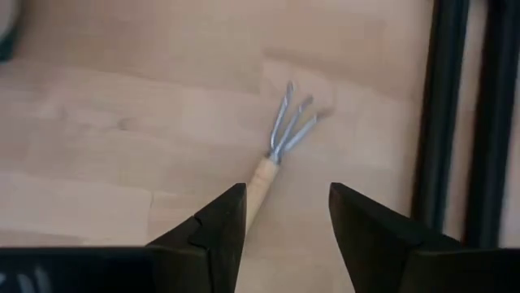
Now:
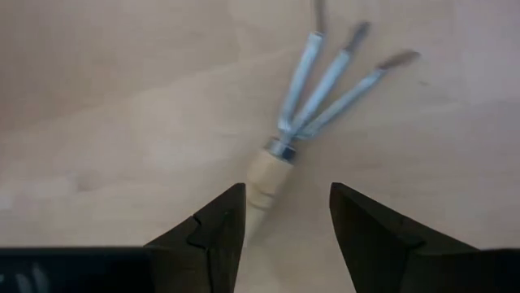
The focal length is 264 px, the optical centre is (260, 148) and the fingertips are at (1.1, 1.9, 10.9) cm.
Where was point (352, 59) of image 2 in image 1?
[303, 112]
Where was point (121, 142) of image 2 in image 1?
[162, 109]
